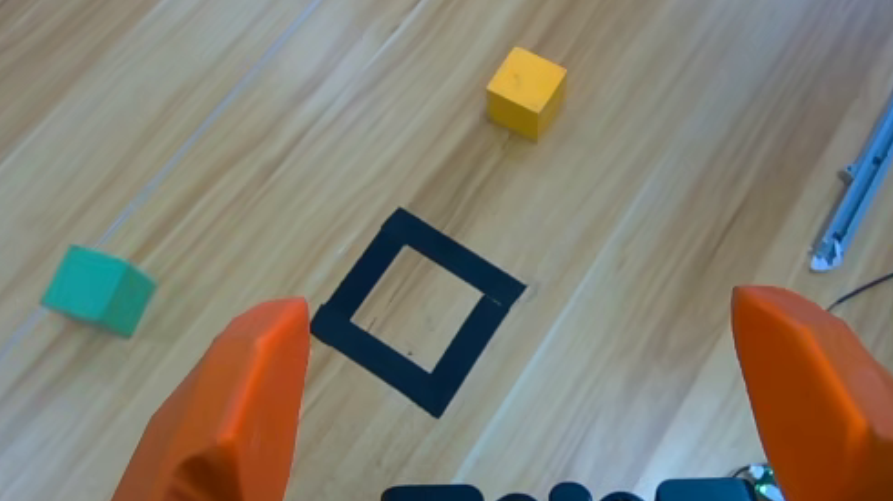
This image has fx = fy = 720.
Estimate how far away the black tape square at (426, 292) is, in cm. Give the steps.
True span ≈ 10.0 cm
Edge pixels: (373, 373), (459, 244)
Span in pixels = √((459 - 373)² + (373 - 244)²) = 155 px
Distance = focal length × true span / span in pixels = 720 × 10.0 / 155 = 46.5 cm
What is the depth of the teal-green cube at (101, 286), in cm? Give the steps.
True span ≈ 4.0 cm
Edge pixels: (85, 320), (115, 258)
Span in pixels = √((115 - 85)² + (320 - 258)²) = 69 px
Distance = focal length × true span / span in pixels = 720 × 4.0 / 69 = 41.7 cm
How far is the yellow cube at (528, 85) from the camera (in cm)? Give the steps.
True span ≈ 5.0 cm
Edge pixels: (508, 128), (541, 59)
Span in pixels = √((541 - 508)² + (128 - 59)²) = 76 px
Distance = focal length × true span / span in pixels = 720 × 5.0 / 76 = 47.4 cm
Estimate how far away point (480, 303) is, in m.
0.46
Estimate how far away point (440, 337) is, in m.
0.45
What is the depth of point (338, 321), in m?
0.46
